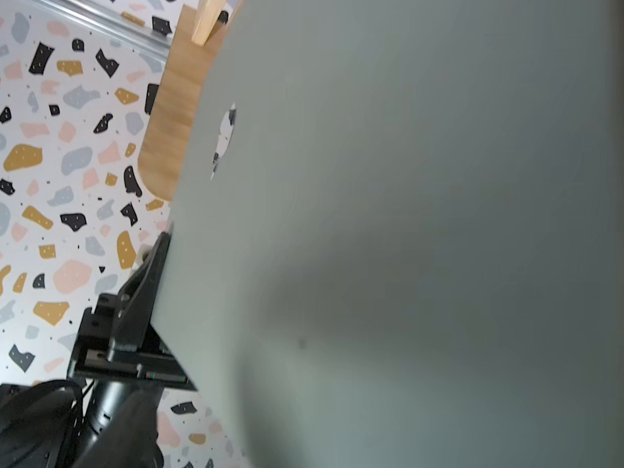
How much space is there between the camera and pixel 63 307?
0.55m

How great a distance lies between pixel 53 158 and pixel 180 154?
36.0 centimetres

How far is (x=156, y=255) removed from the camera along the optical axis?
230mm

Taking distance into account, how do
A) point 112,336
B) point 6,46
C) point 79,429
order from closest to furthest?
point 112,336 → point 79,429 → point 6,46

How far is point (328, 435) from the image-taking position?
68 millimetres

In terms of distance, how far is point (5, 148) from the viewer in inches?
19.26

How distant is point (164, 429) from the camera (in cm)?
64.7

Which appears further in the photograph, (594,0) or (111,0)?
(111,0)

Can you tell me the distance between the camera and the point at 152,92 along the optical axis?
23.32 inches

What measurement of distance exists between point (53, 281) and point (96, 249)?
8.6 centimetres

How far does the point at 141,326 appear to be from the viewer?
223 millimetres

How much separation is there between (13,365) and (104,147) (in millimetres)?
380

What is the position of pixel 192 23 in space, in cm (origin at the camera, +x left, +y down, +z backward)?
(13.1, -21.5, -34.9)

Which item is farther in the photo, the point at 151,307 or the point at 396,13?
the point at 151,307

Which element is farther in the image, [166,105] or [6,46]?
[6,46]

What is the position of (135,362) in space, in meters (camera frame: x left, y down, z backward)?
(0.119, 0.080, -0.221)

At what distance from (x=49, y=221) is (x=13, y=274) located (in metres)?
0.10

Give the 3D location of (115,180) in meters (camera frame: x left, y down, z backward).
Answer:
(0.359, -0.090, -0.578)

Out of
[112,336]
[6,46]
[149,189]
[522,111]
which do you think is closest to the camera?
[522,111]

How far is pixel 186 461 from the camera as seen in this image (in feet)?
2.20

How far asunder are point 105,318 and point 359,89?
252 millimetres

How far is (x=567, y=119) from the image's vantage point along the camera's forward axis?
0.144 ft

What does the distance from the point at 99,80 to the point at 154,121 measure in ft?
1.10
